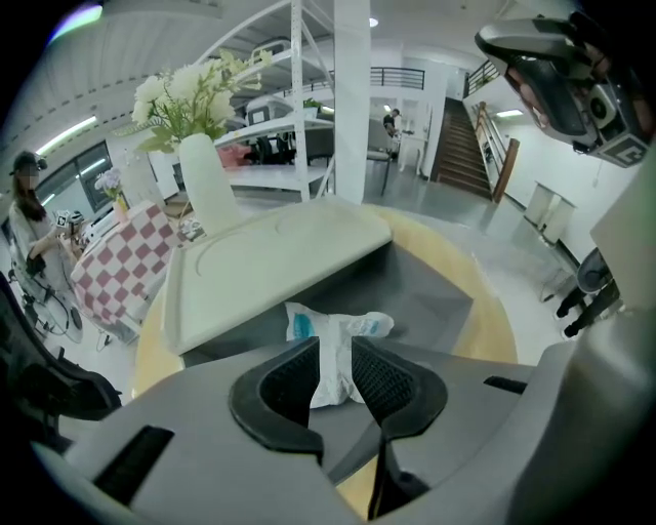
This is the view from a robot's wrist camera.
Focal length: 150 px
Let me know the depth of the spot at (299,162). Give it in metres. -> 0.873 m.
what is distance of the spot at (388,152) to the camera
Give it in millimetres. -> It's 1478 mm away.
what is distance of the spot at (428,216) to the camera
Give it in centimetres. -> About 137.7 cm from the camera.
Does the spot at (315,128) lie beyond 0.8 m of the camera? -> Yes
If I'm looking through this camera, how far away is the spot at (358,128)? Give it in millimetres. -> 1025 mm from the camera.
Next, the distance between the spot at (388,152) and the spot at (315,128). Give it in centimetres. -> I get 85.0 cm.
